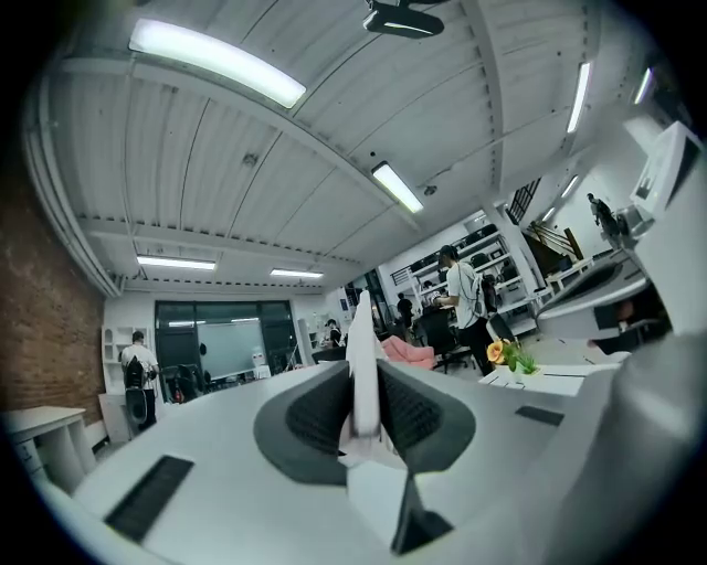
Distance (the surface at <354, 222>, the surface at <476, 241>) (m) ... 2.3
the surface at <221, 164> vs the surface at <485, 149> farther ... surface at <485, 149>
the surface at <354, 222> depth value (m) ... 2.9
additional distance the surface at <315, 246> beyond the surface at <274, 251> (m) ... 0.5
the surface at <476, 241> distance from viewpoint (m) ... 2.7
